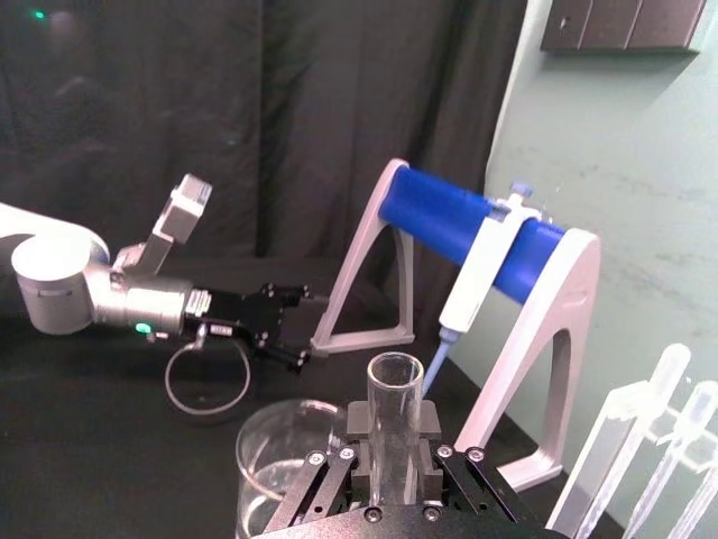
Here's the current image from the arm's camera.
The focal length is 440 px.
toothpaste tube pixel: can't see any toothpaste tube
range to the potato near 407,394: no potato visible
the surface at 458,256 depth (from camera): 17.6 inches
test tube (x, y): 395,409
